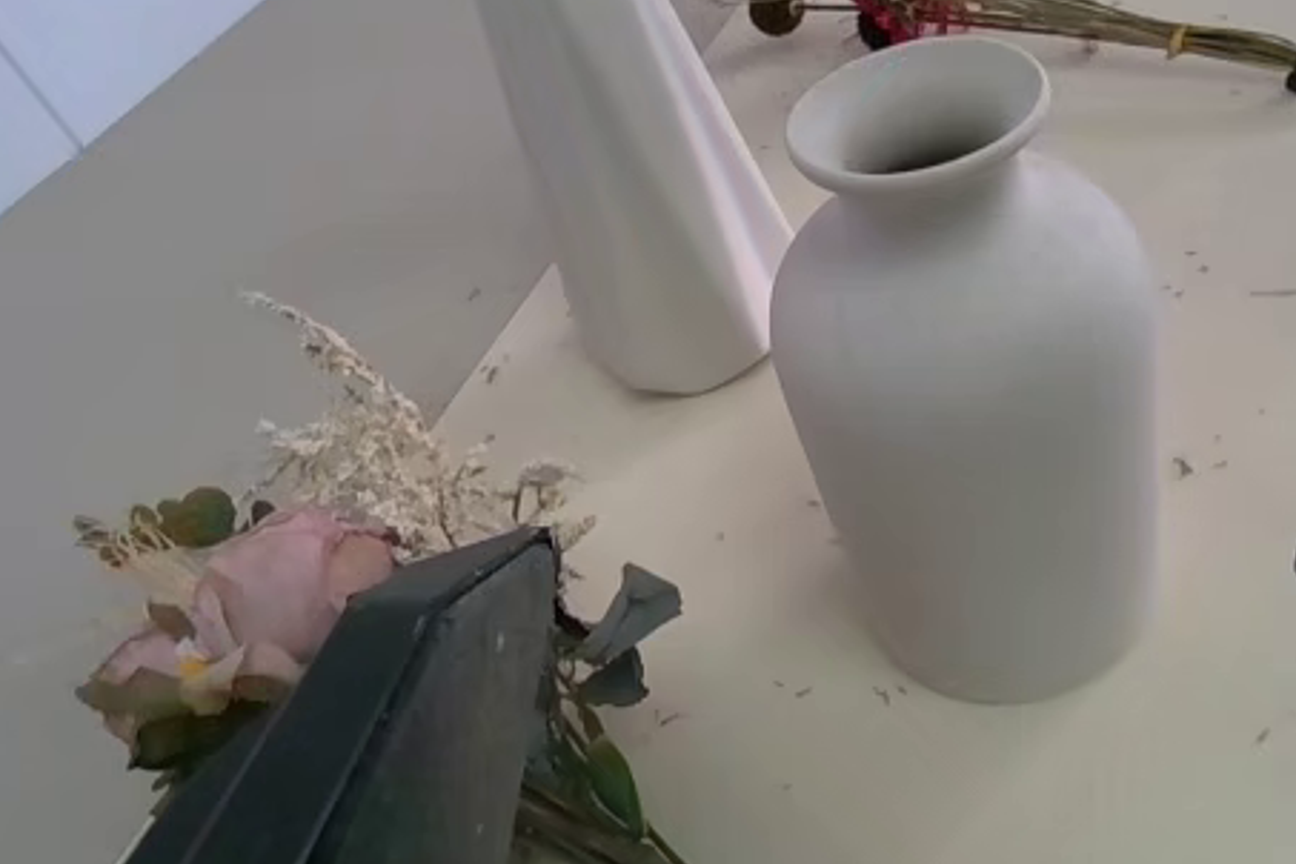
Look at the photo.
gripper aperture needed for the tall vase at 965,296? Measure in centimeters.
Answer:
Roughly 7.3 cm.
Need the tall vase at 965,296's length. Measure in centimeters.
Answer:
That's around 14.4 cm.
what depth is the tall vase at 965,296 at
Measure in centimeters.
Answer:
It's 19.7 cm away.
